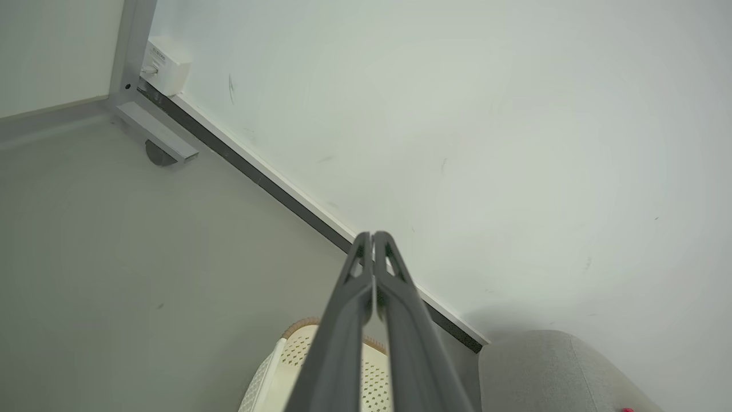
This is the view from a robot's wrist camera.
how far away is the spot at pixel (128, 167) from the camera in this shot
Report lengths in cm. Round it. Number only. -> 56
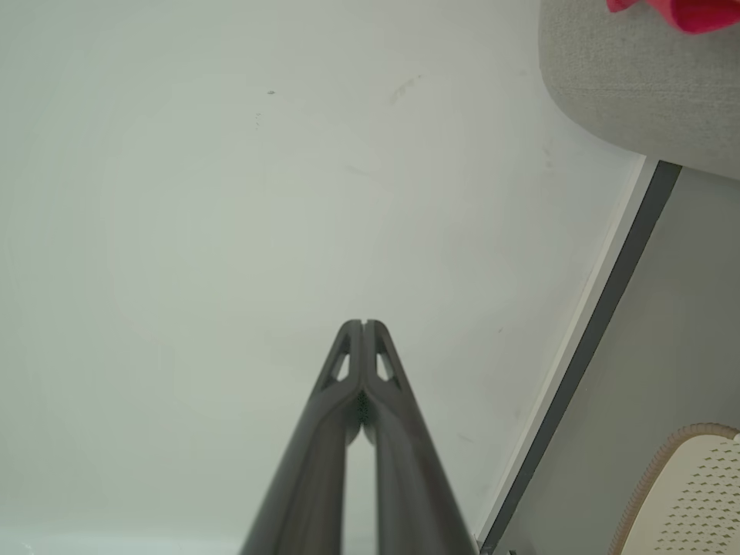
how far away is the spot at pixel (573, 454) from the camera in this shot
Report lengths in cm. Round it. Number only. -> 72
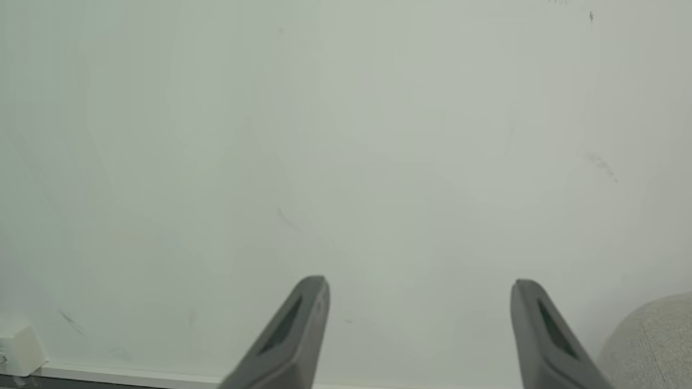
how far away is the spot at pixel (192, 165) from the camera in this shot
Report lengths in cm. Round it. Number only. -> 72
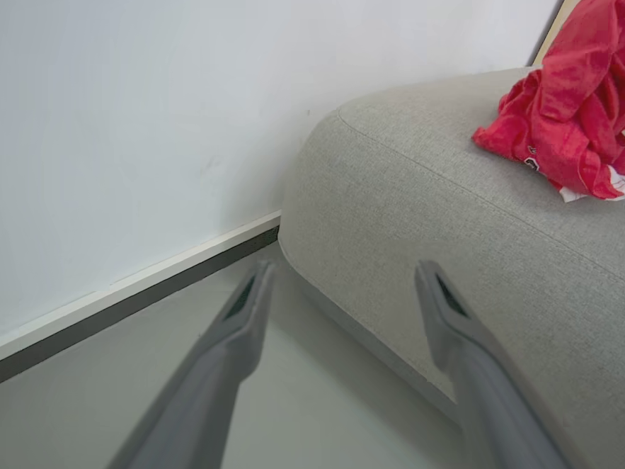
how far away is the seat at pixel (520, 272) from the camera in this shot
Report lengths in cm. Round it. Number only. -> 30
